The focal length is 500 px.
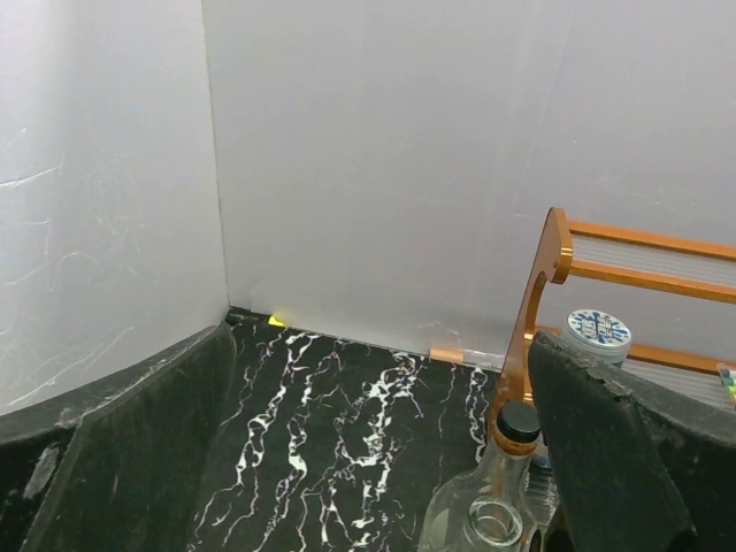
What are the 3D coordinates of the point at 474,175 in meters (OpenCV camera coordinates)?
(0.137, -0.129, 0.633)

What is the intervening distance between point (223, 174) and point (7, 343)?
0.366 m

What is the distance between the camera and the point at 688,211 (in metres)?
0.592

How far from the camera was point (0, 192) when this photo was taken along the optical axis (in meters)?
0.385

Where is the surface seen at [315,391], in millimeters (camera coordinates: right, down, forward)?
(-69, 155, 669)

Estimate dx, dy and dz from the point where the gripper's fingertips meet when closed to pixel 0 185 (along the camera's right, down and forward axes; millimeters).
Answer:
(-282, -88, 234)

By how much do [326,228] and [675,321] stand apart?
0.502 meters

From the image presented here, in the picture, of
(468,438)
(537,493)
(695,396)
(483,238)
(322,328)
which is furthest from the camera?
(322,328)

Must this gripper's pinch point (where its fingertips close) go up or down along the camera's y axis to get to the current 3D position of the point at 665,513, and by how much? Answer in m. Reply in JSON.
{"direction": "down", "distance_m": 0.018}

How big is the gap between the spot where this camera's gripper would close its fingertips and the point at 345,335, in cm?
62.9

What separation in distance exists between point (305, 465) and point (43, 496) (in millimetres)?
536

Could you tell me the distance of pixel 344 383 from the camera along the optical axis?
0.684 meters

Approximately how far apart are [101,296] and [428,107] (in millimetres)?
424

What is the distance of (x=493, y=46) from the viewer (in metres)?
0.558

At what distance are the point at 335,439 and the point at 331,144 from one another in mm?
374

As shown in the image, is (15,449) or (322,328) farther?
(322,328)

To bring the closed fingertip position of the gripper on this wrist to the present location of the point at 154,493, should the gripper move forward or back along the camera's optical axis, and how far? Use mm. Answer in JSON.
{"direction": "back", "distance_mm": 48}

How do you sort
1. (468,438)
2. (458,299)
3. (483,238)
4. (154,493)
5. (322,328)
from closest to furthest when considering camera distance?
(154,493) → (468,438) → (483,238) → (458,299) → (322,328)

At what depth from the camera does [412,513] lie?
20.68 inches

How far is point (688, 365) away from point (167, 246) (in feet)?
2.029

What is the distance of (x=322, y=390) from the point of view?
673 millimetres

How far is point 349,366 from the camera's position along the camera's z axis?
2.348ft

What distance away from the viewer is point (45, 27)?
394 millimetres

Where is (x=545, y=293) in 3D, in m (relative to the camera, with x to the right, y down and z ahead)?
(0.250, 0.025, 0.688)

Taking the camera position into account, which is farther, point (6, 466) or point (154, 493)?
point (154, 493)

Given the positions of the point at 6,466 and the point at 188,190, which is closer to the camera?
the point at 6,466

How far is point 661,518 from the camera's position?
0.252 ft
